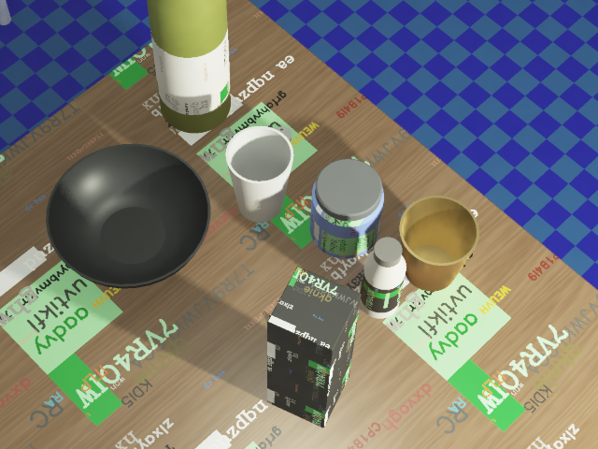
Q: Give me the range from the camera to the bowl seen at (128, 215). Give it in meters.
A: 1.52 metres
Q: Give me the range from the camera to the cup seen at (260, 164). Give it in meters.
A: 1.52 metres
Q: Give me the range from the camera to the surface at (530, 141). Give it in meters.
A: 2.55 metres
